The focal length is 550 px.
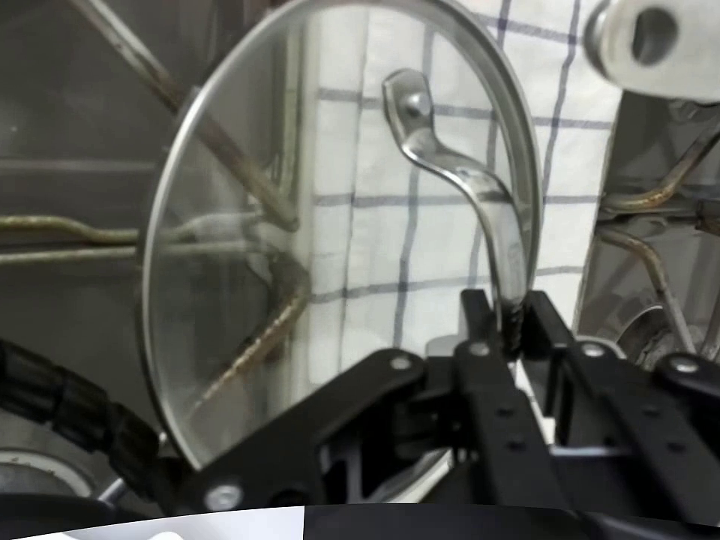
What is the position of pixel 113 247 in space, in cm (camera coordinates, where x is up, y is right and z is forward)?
(0.8, -8.1, 19.0)

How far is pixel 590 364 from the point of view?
0.388ft

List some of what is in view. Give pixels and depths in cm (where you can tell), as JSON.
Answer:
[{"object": "glass lid", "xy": [339, 232]}, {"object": "grate", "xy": [32, 222], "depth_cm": 18.3}, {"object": "checked cloth", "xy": [571, 165], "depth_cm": 26.2}, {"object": "rivet", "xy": [411, 103]}]

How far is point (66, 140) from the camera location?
18.6cm

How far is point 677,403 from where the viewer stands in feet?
0.356

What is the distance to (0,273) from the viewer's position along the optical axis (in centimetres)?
18.7

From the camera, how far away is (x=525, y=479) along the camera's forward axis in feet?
0.251

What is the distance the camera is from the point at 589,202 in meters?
0.274

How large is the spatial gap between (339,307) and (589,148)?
149mm

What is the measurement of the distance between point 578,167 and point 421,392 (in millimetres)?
191

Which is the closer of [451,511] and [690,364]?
[451,511]

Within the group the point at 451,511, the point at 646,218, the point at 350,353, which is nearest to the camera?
the point at 451,511

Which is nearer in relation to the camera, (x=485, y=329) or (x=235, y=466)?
(x=235, y=466)

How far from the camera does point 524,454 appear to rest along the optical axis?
0.276 feet

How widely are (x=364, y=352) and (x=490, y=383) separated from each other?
125mm

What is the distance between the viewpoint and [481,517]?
0.074 m

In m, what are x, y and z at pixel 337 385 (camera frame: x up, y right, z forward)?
(-0.024, -0.005, 0.113)
